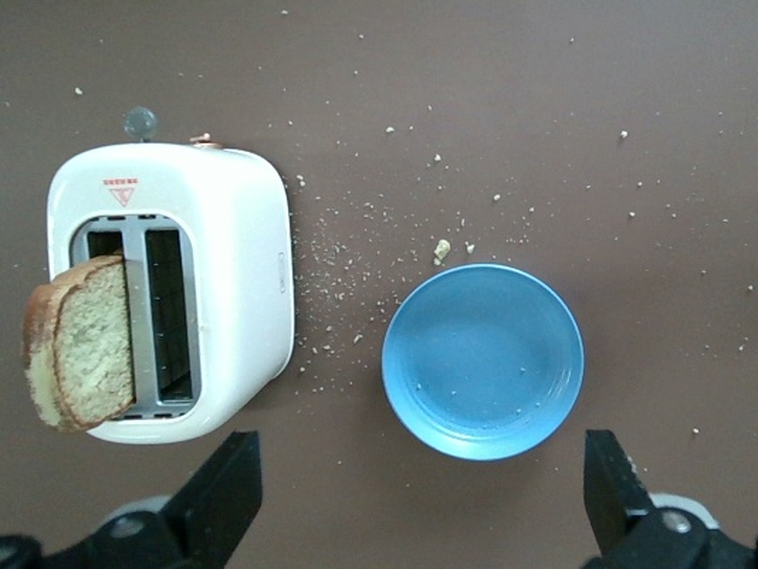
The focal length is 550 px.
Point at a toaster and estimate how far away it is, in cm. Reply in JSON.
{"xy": [196, 217], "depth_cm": 38.5}
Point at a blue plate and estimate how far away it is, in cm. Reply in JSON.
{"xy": [484, 348], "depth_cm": 55.4}
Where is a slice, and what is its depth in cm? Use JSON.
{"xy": [77, 349], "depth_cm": 34.8}
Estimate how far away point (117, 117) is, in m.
0.53
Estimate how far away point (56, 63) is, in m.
0.53
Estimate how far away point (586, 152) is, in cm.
54.4
